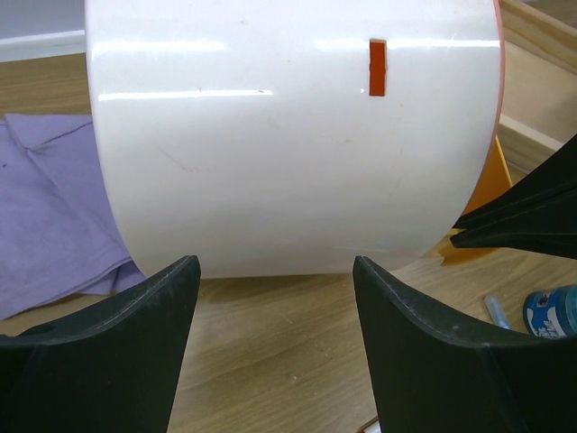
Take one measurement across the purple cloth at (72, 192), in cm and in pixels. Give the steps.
Real size ≈ 16.3 cm
Edges: (72, 115), (72, 293)
Apparent size = 293 − 115 = 178 px
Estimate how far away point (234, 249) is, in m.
0.175
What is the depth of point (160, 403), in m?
0.106
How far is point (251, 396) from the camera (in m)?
0.308
